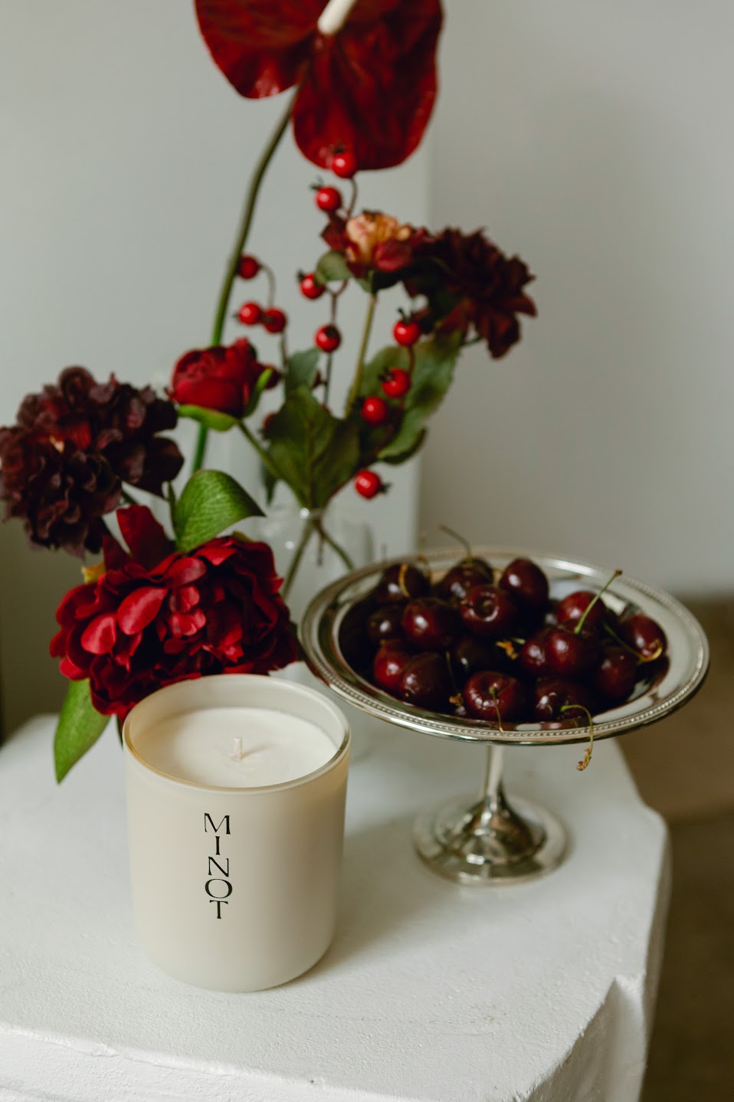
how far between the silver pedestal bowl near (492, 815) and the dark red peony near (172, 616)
The distance is about 18.6 cm.
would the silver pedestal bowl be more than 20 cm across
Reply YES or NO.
NO
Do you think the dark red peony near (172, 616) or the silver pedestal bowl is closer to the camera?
The dark red peony, by the look of it.
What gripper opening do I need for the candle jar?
Around 8.0 cm across.
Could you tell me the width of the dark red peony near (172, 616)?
roughly 8.9 cm
